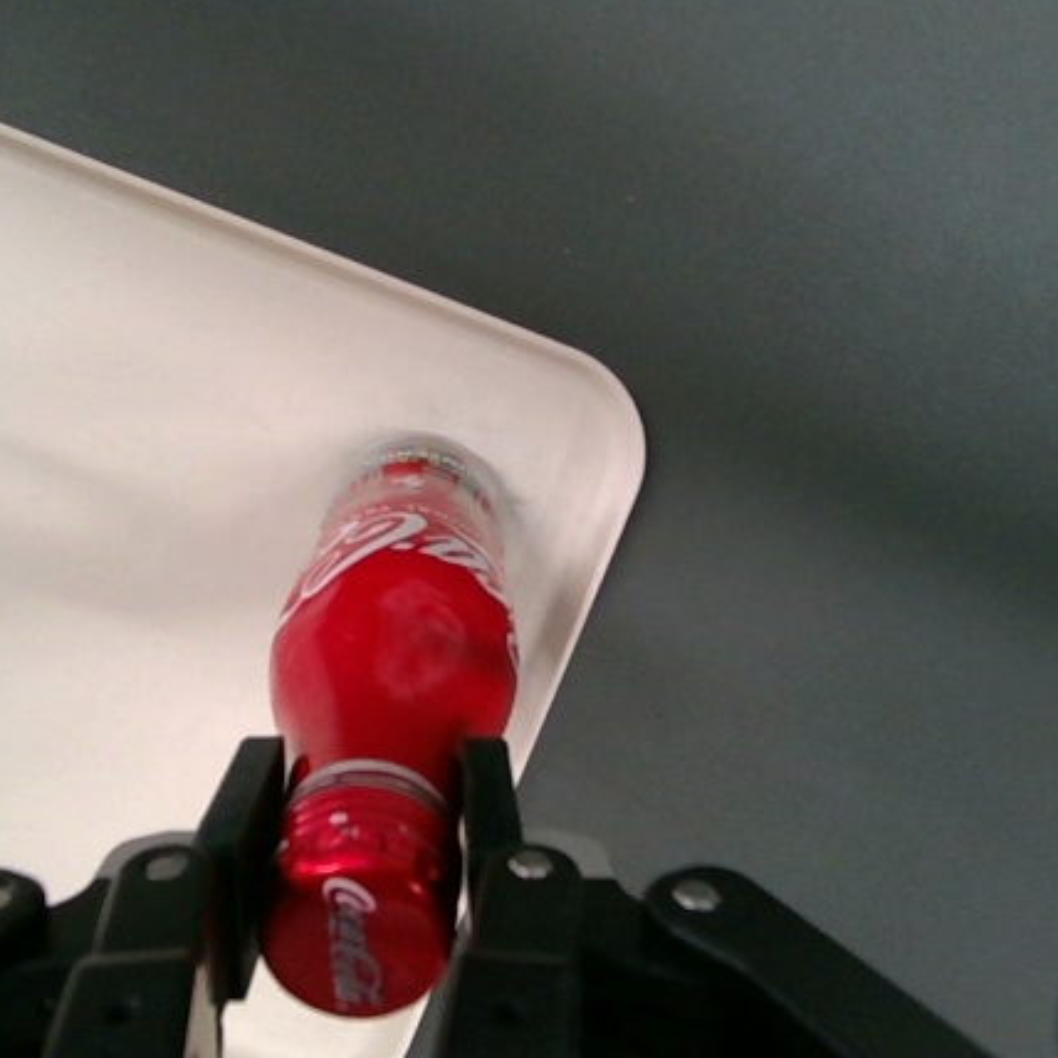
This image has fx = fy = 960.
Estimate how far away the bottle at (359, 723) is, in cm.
15.9
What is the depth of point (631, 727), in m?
0.32
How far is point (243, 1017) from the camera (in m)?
0.32
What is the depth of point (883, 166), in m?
0.31
